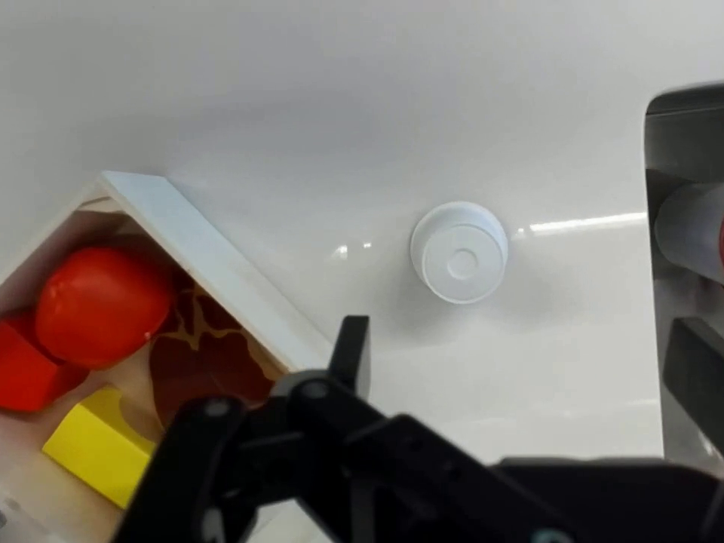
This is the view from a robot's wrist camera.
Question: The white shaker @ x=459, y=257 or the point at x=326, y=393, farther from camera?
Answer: The white shaker @ x=459, y=257.

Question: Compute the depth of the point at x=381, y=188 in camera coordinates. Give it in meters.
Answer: Approx. 0.290 meters.

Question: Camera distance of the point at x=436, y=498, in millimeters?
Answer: Approx. 79 millimeters.

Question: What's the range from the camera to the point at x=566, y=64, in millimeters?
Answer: Approx. 274 millimeters.

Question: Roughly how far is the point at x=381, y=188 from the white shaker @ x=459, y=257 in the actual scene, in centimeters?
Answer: Approx. 6.8 centimeters.

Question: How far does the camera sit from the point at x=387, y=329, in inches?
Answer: Approx. 11.9 inches.

